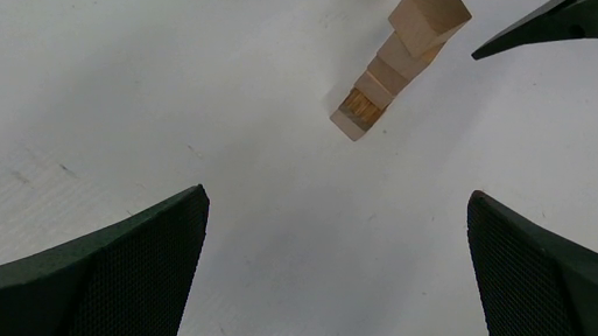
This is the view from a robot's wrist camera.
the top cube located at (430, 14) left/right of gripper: right
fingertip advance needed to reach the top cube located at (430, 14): 5 inches
